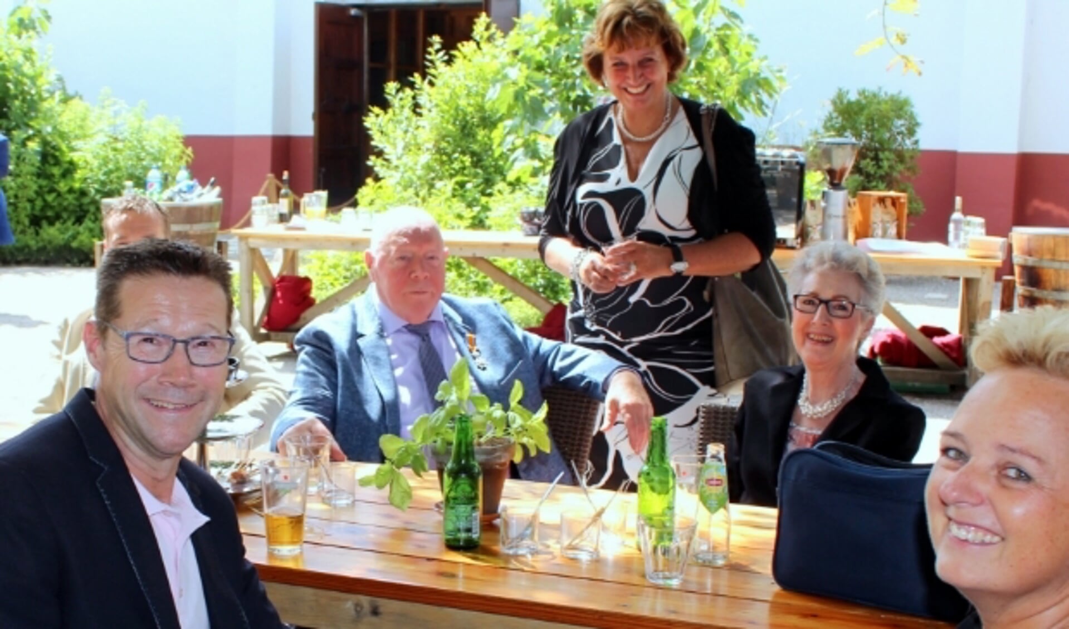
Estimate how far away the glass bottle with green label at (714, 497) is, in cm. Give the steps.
Edge pixels: (719, 442), (709, 565)
Real span ≈ 24.6 cm
Apparent span = √((719 - 709)² + (565 - 442)²) = 123 px
Focal length ≈ 1260 px
Depth = focal length × real span / apparent span = 1260 × 24.6 / 123 = 252.0 cm
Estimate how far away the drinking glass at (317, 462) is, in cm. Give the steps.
Edge pixels: (310, 434), (310, 494)
Real span ≈ 13.6 cm
Apparent span = 494 - 434 = 60 px
Depth = focal length × real span / apparent span = 1260 × 13.6 / 60 = 285.6 cm
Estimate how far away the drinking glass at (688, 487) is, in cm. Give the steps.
Edge pixels: (686, 454), (686, 517)
Real span ≈ 12.8 cm
Apparent span = 517 - 454 = 63 px
Depth = focal length × real span / apparent span = 1260 × 12.8 / 63 = 256.0 cm
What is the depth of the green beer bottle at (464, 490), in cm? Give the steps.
Edge pixels: (461, 414), (461, 550)
Real span ≈ 26.5 cm
Apparent span = 550 - 414 = 136 px
Depth = focal length × real span / apparent span = 1260 × 26.5 / 136 = 245.5 cm
